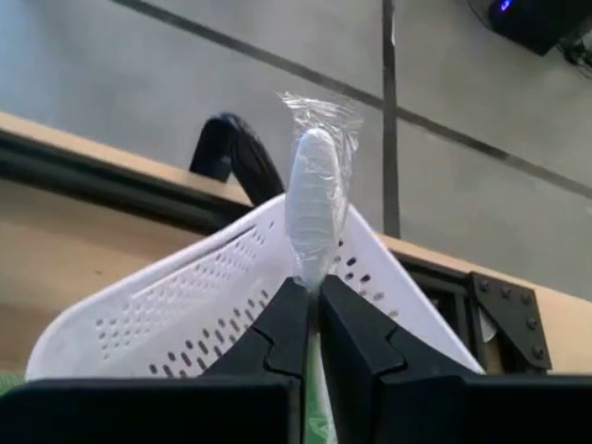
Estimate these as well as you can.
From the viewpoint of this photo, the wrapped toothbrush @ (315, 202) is 10.6 cm away.
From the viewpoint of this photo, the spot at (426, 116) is 198.6 cm away.
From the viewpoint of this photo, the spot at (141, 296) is 14.1 cm away.
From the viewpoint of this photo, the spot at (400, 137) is 182.2 cm away.
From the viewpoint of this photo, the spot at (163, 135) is 127.7 cm away.
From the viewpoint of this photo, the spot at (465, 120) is 211.5 cm away.
